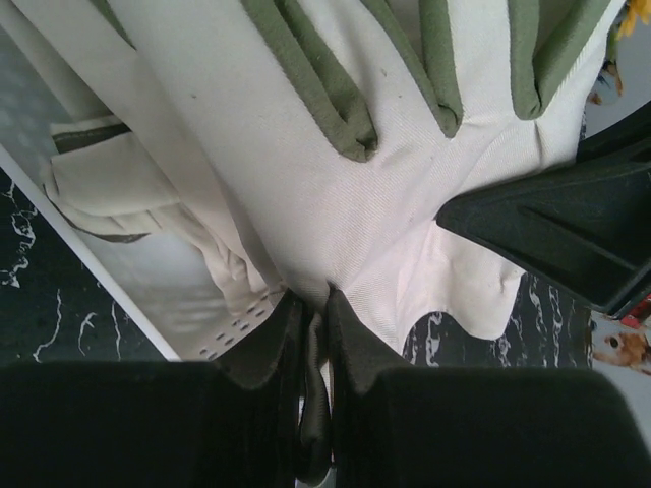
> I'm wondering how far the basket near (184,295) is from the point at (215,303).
24 millimetres
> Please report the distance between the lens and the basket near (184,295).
293 millimetres
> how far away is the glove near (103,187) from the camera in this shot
216 millimetres
